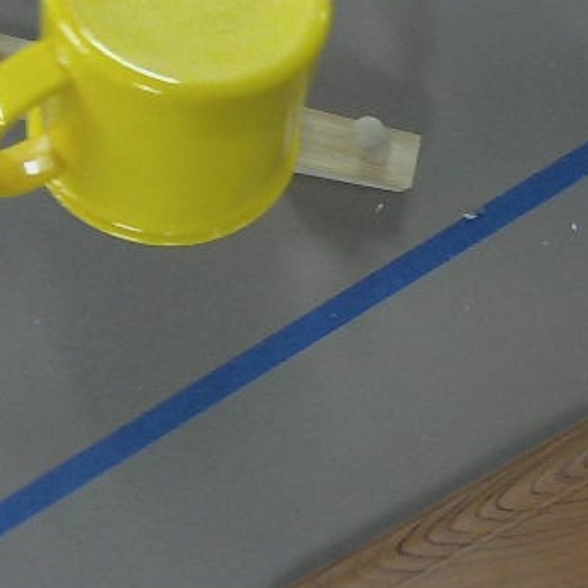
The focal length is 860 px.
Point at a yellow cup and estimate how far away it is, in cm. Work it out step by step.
Pixel: (170, 59)
Edge pixels: (40, 17), (302, 106)
Apparent size = sqrt((302 - 40)^2 + (106 - 17)^2) = 277 px
True size ≈ 6.3 cm
Depth = focal length * true size / apparent size = 860 * 6.3 / 277 = 19.6 cm
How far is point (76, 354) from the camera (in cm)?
29.2
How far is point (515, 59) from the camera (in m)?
0.302
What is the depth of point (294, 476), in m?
0.288
